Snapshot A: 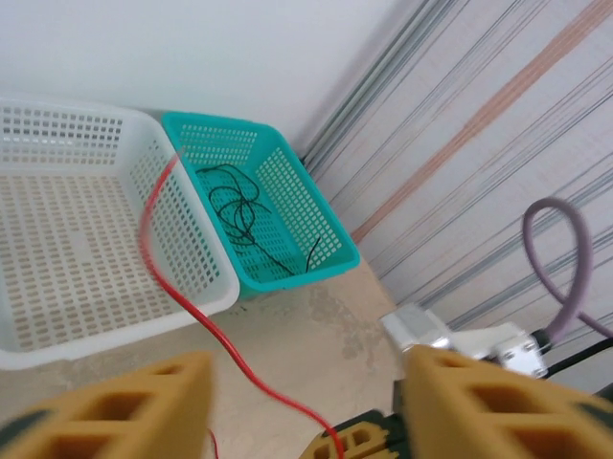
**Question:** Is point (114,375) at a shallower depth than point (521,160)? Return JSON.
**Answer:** {"result": true}

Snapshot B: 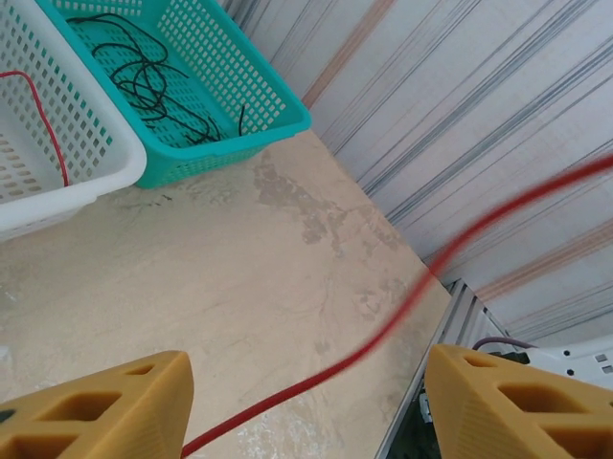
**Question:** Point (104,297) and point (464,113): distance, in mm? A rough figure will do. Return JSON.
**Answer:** {"result_mm": 600}

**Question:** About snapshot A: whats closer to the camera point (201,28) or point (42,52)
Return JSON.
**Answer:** {"result": "point (42,52)"}

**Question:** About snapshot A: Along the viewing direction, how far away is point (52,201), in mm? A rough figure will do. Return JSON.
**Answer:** {"result_mm": 508}

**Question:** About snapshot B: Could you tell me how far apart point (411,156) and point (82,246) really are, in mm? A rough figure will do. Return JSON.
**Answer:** {"result_mm": 564}

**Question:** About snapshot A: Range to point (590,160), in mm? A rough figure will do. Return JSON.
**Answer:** {"result_mm": 622}

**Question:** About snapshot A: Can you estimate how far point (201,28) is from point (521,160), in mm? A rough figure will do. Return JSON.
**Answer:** {"result_mm": 618}

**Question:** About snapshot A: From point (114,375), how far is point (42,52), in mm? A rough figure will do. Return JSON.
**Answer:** {"result_mm": 636}

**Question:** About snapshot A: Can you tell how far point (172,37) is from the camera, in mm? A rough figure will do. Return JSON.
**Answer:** {"result_mm": 610}

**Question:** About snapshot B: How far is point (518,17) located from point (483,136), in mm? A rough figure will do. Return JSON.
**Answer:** {"result_mm": 177}

